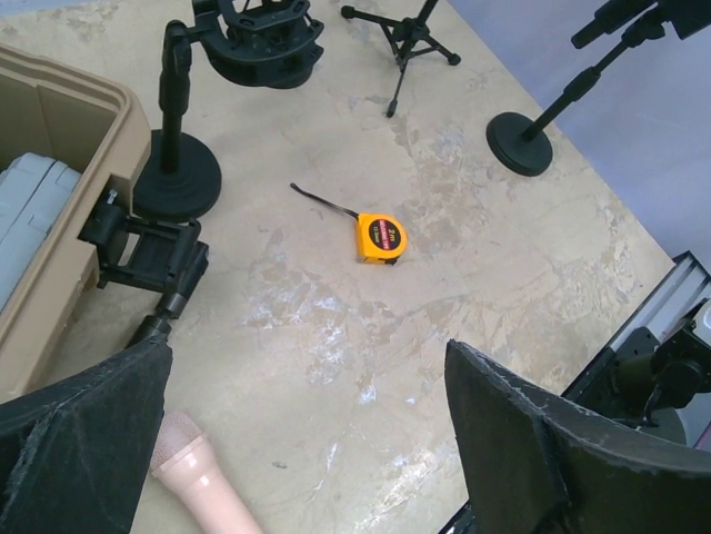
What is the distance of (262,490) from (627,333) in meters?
0.515

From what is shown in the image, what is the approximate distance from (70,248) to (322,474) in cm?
29.2

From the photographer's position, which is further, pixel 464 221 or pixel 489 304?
pixel 464 221

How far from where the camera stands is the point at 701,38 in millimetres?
629

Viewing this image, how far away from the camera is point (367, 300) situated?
523 millimetres

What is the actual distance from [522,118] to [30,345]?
2.329 ft

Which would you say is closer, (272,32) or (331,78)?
(272,32)

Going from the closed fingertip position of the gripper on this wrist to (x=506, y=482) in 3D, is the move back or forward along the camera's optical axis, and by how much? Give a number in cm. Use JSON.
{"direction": "back", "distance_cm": 4.9}

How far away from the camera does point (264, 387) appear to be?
443mm

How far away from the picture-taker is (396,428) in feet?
1.557

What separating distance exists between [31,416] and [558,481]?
90 millimetres

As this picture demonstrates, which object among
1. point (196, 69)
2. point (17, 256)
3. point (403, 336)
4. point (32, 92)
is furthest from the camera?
point (196, 69)

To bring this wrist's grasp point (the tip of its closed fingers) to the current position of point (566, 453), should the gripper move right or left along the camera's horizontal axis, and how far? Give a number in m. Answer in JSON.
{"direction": "right", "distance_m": 0.048}

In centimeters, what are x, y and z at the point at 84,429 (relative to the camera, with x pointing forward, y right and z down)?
(9.0, -5.3, 3.2)

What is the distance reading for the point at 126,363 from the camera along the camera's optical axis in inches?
4.39

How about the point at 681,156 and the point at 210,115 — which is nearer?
the point at 210,115

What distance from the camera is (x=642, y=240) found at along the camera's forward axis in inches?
29.46

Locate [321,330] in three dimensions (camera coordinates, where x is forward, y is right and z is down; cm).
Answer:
(48.8, -3.5, 6.5)

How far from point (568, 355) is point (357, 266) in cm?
28.8

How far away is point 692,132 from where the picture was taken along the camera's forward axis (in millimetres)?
682

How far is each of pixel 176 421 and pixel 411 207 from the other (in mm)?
372

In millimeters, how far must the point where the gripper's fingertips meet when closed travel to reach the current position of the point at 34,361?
174

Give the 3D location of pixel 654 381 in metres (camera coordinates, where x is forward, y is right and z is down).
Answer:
(0.528, 0.325, 0.124)

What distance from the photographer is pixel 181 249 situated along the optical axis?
30.8cm

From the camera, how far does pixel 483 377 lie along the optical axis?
11.3 centimetres

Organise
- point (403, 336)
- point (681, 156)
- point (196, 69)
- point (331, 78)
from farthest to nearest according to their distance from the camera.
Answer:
point (681, 156), point (331, 78), point (196, 69), point (403, 336)

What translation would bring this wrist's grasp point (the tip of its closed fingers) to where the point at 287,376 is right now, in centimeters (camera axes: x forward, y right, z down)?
(30.8, -5.1, 7.9)
